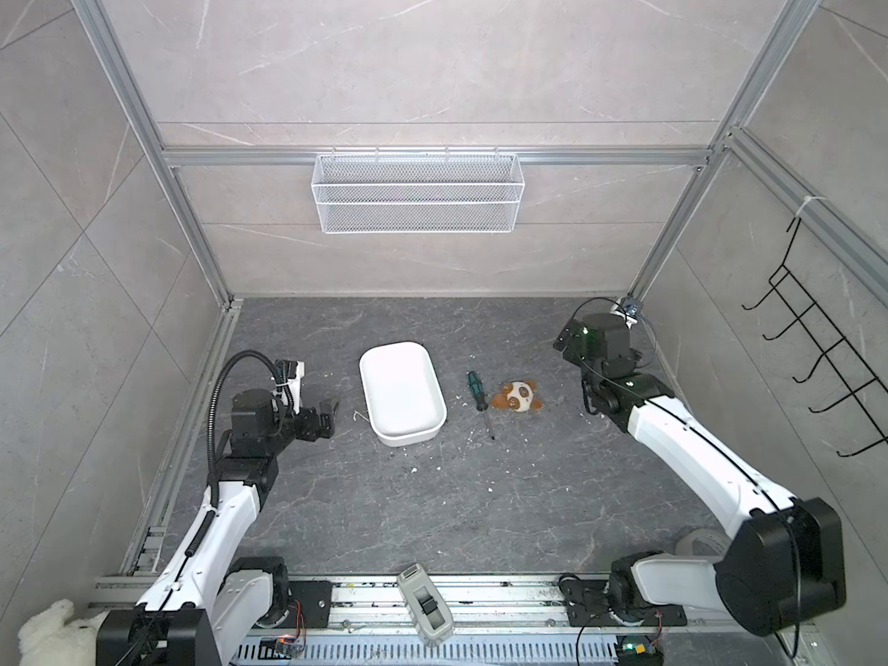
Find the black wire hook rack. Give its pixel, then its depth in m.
(786, 282), 0.778 m
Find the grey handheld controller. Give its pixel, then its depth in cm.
(424, 599), 71.8 cm
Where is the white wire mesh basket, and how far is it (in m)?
(349, 197), 0.900 m
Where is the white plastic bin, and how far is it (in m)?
(406, 401), 1.013 m
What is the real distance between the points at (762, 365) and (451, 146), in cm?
77.1
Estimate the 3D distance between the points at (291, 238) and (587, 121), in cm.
73.6
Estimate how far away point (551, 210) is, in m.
1.055
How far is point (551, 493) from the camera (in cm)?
87.8
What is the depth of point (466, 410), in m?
0.998
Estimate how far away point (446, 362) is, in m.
1.085
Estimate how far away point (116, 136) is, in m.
0.827
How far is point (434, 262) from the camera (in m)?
1.168
